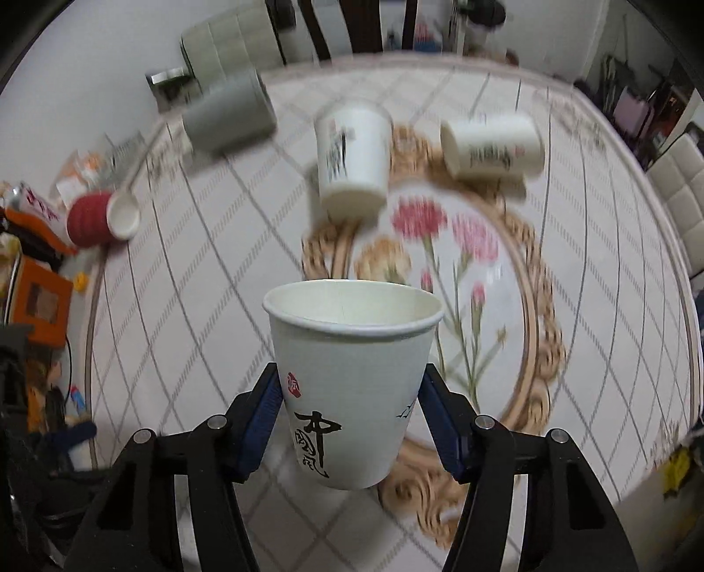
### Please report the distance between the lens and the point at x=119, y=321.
approximately 241 millimeters

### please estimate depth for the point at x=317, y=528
approximately 161 millimeters

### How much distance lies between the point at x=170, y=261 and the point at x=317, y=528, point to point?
approximately 303 millimeters

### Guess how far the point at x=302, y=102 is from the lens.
approximately 318 millimeters

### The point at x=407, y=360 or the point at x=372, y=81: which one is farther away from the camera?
the point at x=372, y=81

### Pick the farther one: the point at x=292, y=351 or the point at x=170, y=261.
the point at x=170, y=261

